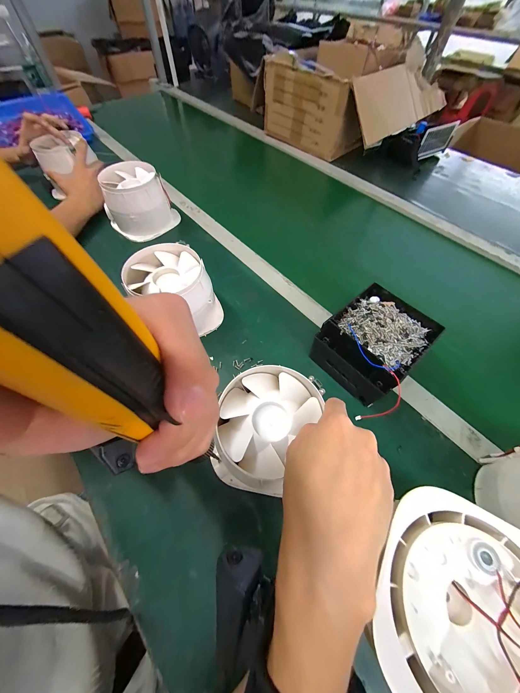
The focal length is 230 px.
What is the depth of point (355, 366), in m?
0.310
